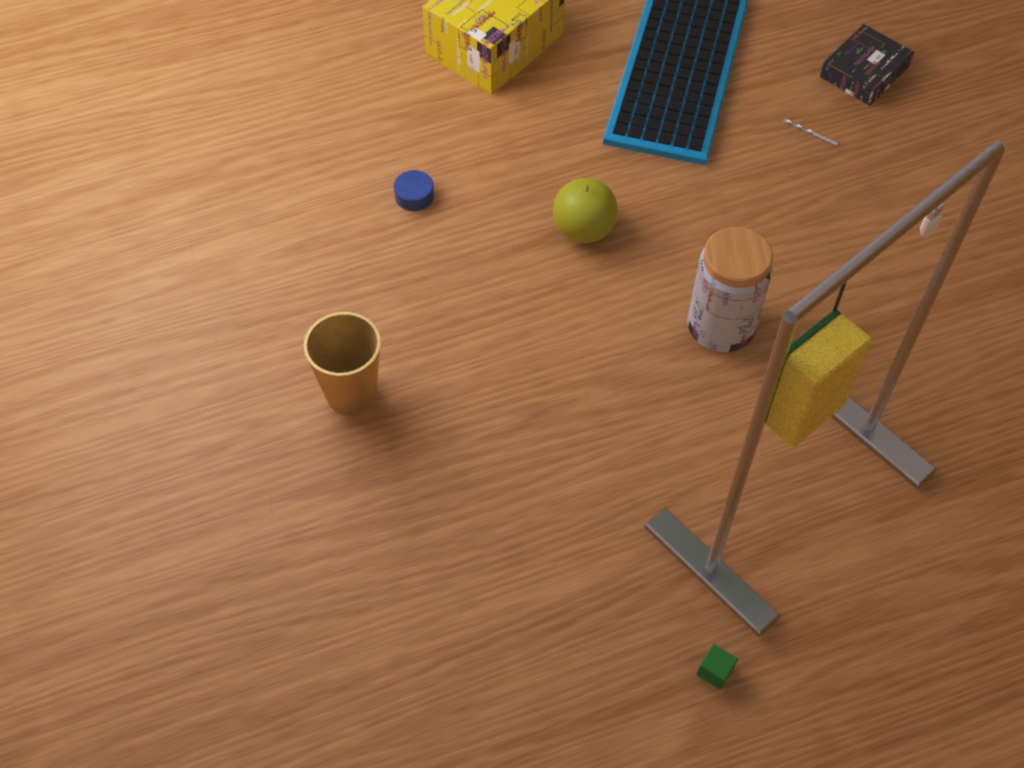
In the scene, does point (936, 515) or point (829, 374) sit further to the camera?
point (936, 515)

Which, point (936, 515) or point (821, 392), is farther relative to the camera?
point (936, 515)

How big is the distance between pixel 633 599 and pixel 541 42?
2.507 ft

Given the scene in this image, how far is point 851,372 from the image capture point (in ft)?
3.438

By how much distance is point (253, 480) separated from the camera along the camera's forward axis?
4.620 feet

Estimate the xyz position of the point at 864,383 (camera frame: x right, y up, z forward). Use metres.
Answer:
(0.388, 0.001, 1.475)

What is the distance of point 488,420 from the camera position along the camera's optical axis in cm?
144.8

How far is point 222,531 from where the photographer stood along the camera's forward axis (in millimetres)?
1377

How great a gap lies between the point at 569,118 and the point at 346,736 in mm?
818

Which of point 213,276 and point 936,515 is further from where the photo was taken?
point 213,276

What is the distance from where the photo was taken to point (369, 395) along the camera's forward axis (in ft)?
4.686

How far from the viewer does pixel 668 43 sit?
68.19 inches

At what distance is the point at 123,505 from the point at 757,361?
0.701m

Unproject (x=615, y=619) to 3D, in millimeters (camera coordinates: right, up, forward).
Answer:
(103, -234, 1328)

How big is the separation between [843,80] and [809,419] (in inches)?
30.78

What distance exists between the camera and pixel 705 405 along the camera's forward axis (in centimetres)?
145.9

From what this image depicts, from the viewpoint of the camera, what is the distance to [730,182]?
5.337ft
